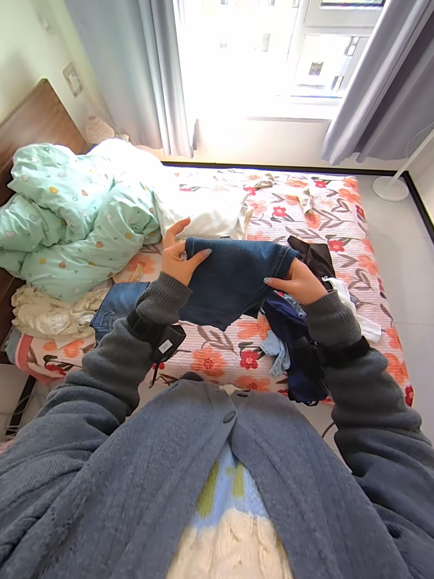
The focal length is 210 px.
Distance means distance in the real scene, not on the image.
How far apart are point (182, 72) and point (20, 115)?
3.418 ft

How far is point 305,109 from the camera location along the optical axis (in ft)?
5.582

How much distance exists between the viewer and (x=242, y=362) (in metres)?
1.007

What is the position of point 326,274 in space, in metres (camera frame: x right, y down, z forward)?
(0.633, -0.089, 1.197)

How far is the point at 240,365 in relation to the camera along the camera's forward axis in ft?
3.286

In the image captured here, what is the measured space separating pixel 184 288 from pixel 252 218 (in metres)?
1.172

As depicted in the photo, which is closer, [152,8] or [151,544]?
[151,544]

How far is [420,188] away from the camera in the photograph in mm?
1854

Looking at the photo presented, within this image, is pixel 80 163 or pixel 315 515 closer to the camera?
pixel 315 515

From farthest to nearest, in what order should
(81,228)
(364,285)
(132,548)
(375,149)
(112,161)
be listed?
(375,149) > (112,161) > (364,285) > (81,228) > (132,548)

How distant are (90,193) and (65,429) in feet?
3.978

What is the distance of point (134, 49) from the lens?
4.599 ft

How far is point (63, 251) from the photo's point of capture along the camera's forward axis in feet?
3.391

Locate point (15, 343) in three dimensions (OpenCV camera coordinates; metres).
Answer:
(-1.019, 0.275, 1.044)

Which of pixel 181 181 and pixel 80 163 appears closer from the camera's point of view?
pixel 80 163

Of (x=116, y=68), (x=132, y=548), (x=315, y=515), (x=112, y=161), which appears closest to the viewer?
(x=132, y=548)

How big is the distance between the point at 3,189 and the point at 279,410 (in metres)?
1.495

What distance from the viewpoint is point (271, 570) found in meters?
0.132

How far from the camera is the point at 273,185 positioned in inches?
58.63

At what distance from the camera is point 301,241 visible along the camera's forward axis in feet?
4.134

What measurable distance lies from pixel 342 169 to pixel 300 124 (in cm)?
58.3

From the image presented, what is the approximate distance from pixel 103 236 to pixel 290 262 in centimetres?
99.2

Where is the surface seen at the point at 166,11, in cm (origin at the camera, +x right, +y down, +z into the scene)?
(-29.7, -162.7, 121.2)
